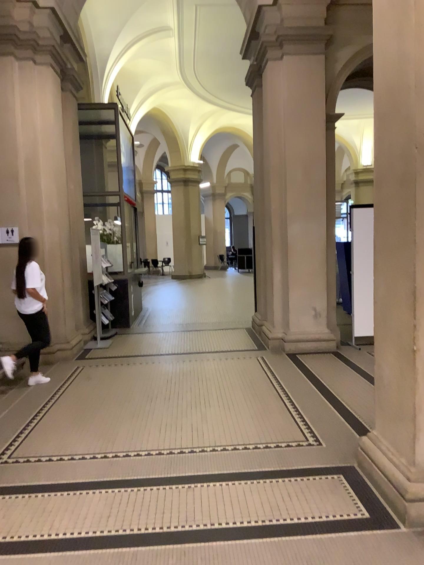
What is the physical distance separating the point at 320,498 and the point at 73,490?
5.05 feet

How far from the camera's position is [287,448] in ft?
11.4

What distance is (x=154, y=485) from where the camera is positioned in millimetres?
3010

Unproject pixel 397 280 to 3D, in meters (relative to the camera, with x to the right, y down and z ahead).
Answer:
(1.06, 0.00, 2.69)

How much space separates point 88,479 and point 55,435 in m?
0.86

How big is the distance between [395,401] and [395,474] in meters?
0.40

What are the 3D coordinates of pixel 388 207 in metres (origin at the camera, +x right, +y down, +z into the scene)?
(1.01, -0.42, 2.69)

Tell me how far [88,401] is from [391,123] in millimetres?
3602

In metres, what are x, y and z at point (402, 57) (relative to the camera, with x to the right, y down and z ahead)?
(0.98, -1.16, 2.44)

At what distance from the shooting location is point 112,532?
253 centimetres

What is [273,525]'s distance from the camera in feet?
8.38

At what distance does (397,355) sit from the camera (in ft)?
8.91

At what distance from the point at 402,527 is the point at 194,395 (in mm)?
2501

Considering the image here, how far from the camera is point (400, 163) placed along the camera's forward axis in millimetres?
2592

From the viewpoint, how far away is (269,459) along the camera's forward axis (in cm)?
331

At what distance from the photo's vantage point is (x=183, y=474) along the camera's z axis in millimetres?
3133

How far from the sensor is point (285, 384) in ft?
16.1
